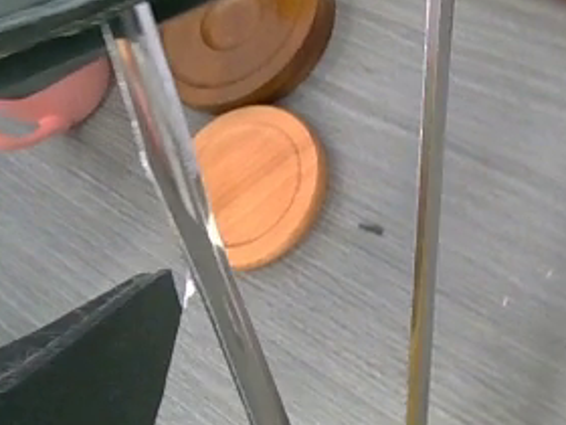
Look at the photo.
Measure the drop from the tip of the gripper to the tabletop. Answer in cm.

20.1 cm.

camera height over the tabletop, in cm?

33.7 cm.

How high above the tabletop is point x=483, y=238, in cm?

0.0 cm.

